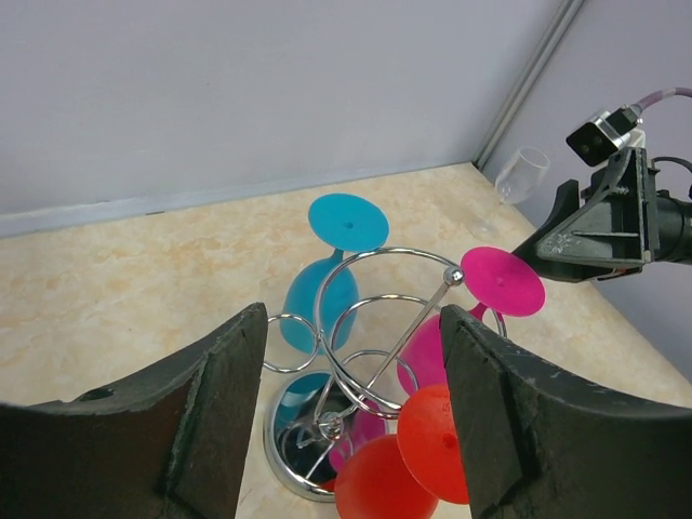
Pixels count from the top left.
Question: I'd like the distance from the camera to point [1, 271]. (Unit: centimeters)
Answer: About 51.3cm

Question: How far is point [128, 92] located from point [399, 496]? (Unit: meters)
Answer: About 0.536m

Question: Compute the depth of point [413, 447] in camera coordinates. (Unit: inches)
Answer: About 10.2in

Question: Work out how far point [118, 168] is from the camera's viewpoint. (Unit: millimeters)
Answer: About 586mm

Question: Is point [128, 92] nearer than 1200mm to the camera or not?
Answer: Yes

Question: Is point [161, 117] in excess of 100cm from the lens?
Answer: No

